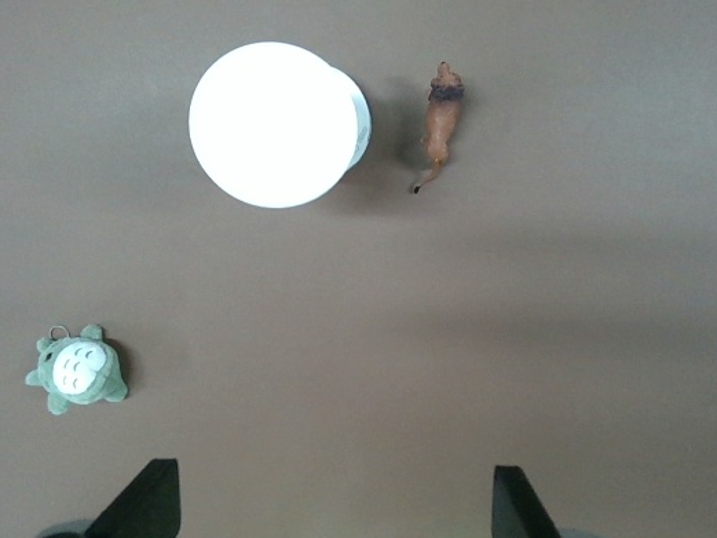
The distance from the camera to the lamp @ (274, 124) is 37.3 cm.
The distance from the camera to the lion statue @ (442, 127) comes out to 53.4 cm.
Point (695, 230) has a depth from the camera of 59.3 cm.
